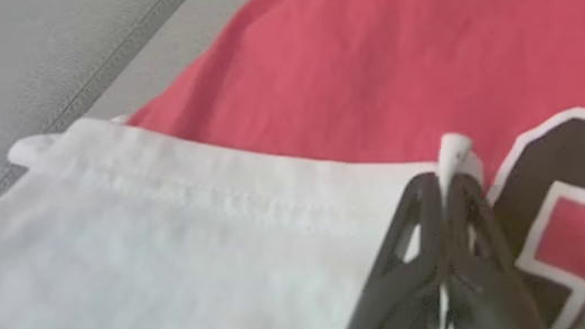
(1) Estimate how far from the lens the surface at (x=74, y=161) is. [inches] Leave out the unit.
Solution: 5.9
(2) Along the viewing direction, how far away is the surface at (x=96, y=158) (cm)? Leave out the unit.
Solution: 14.9
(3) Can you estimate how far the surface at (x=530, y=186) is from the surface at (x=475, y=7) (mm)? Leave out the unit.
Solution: 50
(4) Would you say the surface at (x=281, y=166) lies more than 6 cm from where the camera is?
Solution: yes
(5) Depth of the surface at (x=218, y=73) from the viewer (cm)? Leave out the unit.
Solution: 16.1
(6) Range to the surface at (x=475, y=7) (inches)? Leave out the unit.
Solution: 5.0
